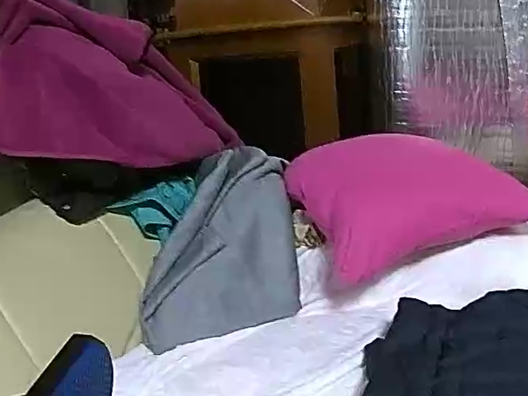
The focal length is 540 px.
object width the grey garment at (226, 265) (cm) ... 23.4
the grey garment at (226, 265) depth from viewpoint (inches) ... 34.1
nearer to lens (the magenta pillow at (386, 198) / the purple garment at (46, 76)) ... purple garment
